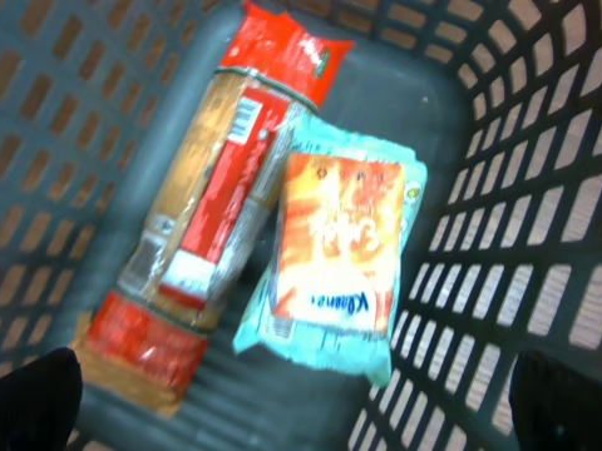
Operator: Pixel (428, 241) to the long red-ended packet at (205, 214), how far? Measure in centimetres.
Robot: Around 15.8 centimetres, point to point.
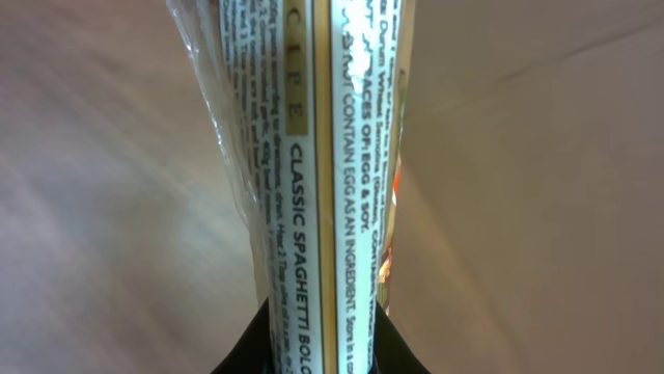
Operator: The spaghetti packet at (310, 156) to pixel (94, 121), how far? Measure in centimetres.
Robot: Around 33.6 centimetres, point to point.
